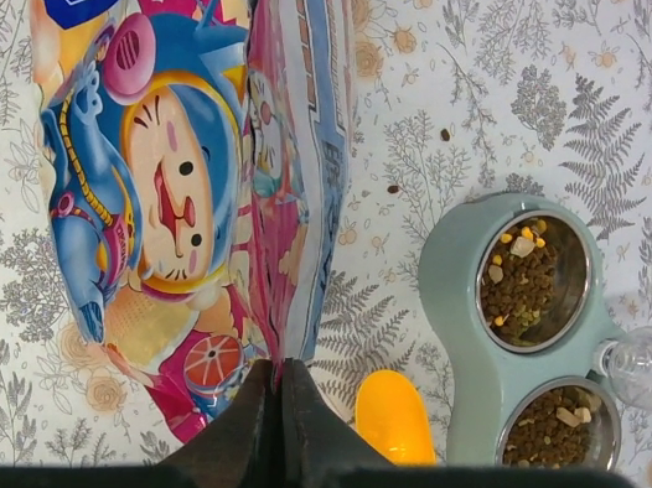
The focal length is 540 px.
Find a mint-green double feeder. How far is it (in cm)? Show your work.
Pixel: (508, 370)
Edges: (520, 193), (520, 413)
Size in the image = 413 - 193 = 220 px
Real size: about 18.3 cm
Depth = focal length * real size / size in the image = 540 * 18.3 / 220 = 44.9 cm
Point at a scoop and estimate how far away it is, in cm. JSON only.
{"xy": [392, 425], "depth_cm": 43.3}
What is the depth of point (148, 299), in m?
0.21
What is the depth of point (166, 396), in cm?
19.7
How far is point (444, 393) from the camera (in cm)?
49.3
